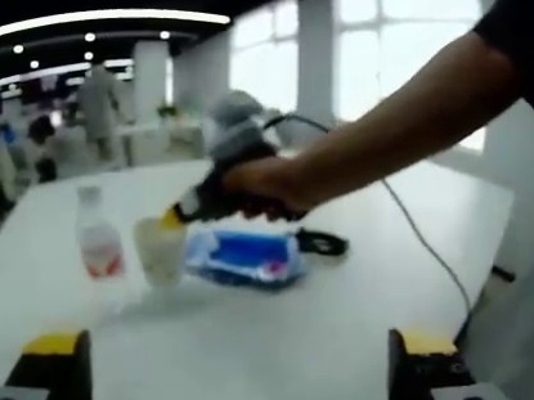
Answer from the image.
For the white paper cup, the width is 60 mm.
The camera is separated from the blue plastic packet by 437 mm.
